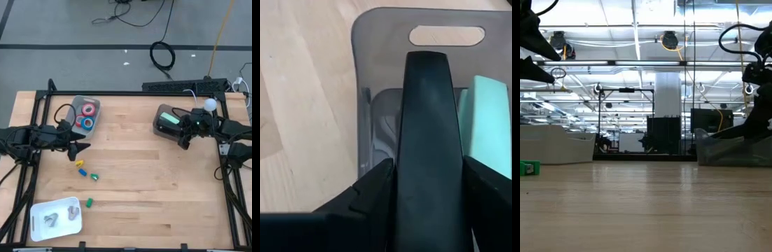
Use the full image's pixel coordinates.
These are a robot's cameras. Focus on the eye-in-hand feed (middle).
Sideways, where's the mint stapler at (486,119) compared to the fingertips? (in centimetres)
4.6 right
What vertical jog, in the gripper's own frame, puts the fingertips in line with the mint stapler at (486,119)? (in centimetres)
0.6 up
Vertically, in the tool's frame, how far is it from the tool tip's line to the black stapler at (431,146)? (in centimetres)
1.2 up
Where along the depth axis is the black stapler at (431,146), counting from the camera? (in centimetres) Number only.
10.3
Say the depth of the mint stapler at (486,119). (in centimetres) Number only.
15.6
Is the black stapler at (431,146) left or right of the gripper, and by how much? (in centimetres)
0.2 right
